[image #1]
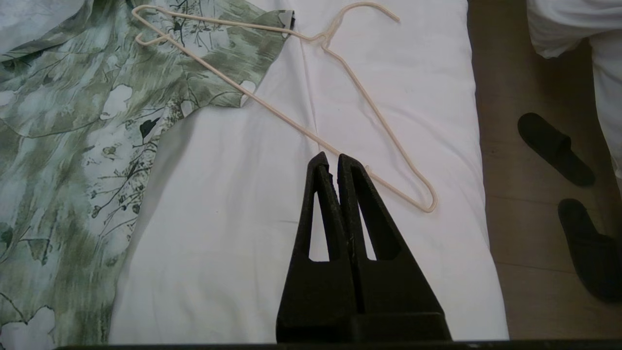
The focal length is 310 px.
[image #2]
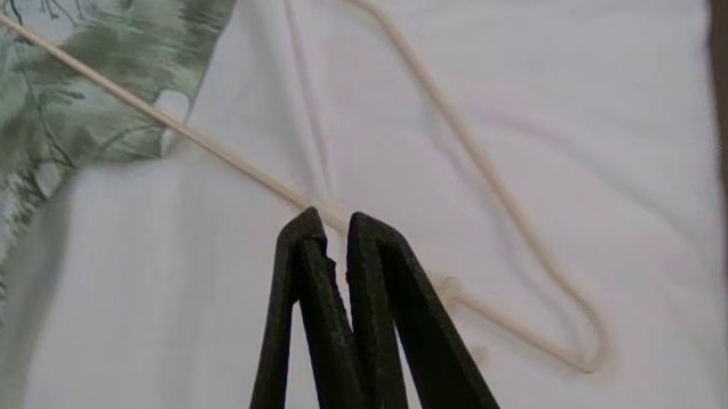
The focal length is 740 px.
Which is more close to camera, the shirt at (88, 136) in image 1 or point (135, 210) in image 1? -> Point (135, 210) in image 1
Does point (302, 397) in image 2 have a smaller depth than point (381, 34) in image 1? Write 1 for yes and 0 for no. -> 1
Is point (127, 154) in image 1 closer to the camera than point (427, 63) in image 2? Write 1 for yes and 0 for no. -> 1
